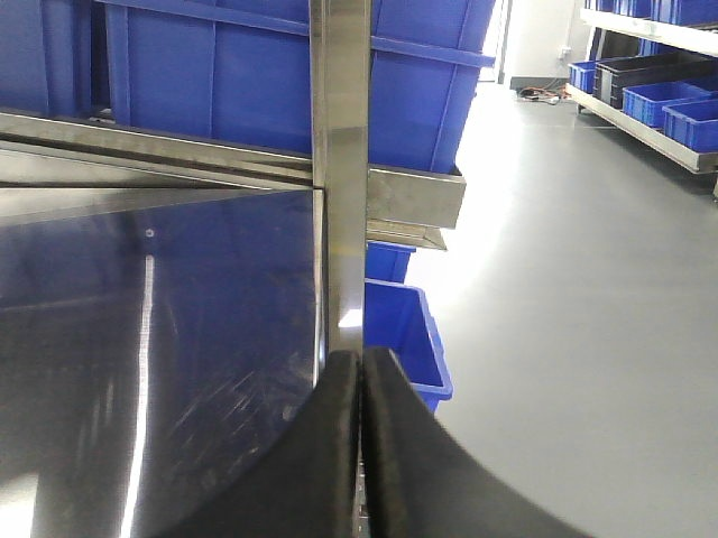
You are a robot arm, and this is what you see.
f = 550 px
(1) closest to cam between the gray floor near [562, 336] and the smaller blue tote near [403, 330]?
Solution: The smaller blue tote, by the look of it.
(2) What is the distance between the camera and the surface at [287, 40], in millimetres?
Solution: Approximately 666 mm.
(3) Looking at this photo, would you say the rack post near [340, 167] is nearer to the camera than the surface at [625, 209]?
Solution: Yes
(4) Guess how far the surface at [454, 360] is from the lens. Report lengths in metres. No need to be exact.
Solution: The depth is 1.63 m.
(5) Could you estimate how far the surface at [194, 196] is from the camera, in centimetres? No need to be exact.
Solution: It's about 63 cm away.
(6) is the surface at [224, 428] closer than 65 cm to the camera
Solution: Yes
